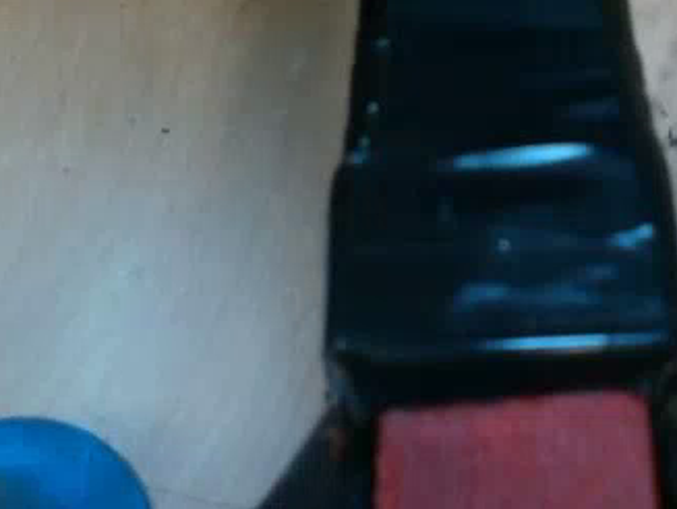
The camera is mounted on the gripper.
**Tell me the distance from the viewpoint to the surface at (x=313, y=131).**
approximately 26.4 centimetres

**For this image, determine the depth of the surface at (x=547, y=7).**
approximately 10.0 centimetres

**which one is more distant the surface at (x=108, y=497) or the surface at (x=586, y=365)**
the surface at (x=108, y=497)

**In terms of distance from the camera, by what margin does the surface at (x=148, y=365) exceed the surface at (x=539, y=261)?**
approximately 16.0 centimetres

**the depth at the surface at (x=11, y=433)?**
approximately 23.6 centimetres

**The surface at (x=586, y=365) from the surface at (x=539, y=261), distance?**
approximately 0.8 centimetres

